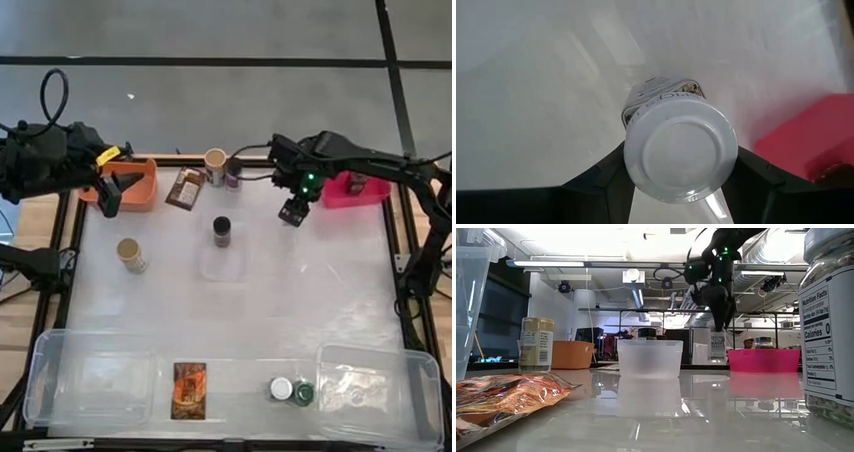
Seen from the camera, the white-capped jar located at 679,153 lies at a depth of 81 millimeters.
